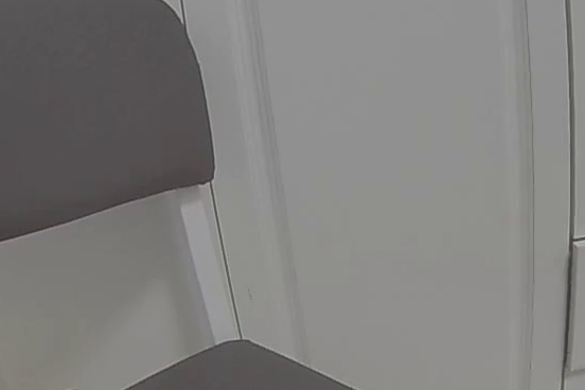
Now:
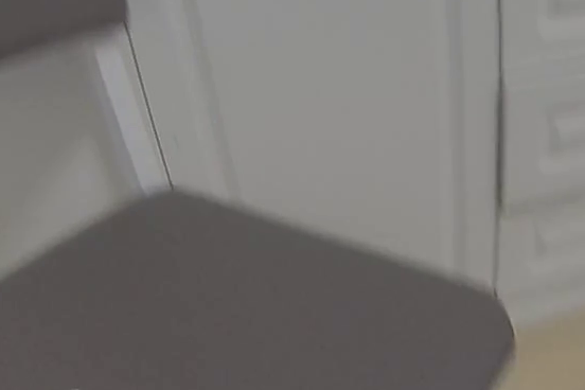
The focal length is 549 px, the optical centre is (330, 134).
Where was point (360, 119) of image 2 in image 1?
[431, 279]
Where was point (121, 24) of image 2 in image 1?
[207, 181]
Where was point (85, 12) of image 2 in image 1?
[174, 169]
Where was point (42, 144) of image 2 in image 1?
[116, 283]
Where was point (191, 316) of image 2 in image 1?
out of view
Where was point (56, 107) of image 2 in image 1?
[133, 249]
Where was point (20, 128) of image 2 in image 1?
[96, 265]
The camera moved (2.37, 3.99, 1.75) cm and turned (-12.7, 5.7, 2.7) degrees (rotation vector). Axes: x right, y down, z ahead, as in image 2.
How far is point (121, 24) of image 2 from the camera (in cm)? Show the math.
Match in image 1: (207, 181)
Lens distortion: too large to triangulate
Estimated depth ≈ 48.2 cm
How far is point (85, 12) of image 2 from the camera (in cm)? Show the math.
Match in image 1: (174, 169)
Lens distortion: too large to triangulate
Estimated depth ≈ 44.6 cm
